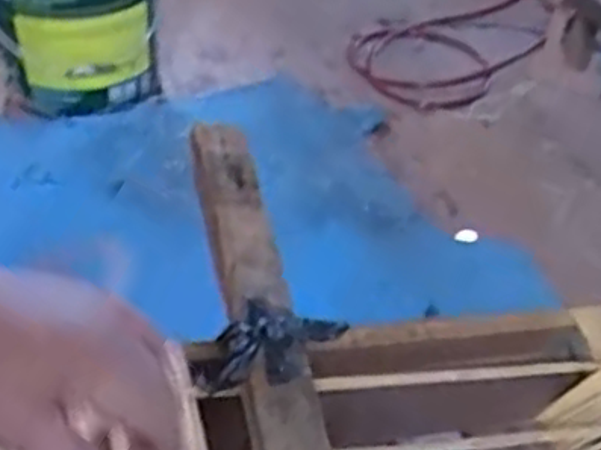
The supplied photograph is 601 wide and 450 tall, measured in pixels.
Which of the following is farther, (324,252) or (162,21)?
(162,21)

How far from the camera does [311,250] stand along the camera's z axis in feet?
4.310

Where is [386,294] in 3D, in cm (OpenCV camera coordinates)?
(12.0, 9.6, 125.8)

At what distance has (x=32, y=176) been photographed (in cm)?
146.2

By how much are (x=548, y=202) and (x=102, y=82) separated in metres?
0.770

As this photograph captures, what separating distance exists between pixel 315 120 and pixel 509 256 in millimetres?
451

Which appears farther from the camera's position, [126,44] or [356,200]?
[126,44]

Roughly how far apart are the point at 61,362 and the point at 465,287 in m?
0.912

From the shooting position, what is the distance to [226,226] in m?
0.703

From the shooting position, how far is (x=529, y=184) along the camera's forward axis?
1.459 meters

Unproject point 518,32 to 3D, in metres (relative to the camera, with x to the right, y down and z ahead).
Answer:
(0.486, -0.429, 1.982)

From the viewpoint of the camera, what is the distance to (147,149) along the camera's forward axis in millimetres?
1426

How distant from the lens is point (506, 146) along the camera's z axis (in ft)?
4.963

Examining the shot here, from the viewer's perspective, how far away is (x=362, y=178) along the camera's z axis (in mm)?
1364

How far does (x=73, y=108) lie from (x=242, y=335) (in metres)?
1.013

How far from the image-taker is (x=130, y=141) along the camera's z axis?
4.767 feet

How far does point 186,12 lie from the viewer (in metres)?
1.726

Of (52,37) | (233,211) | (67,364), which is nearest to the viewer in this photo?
(67,364)

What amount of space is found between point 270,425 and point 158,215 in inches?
31.81

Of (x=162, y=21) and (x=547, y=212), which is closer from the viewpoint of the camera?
(x=547, y=212)

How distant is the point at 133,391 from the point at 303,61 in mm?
1454

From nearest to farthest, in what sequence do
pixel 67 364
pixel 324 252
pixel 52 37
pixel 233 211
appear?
pixel 67 364, pixel 233 211, pixel 324 252, pixel 52 37

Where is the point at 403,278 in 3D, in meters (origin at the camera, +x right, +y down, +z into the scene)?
(0.144, 0.074, 1.264)
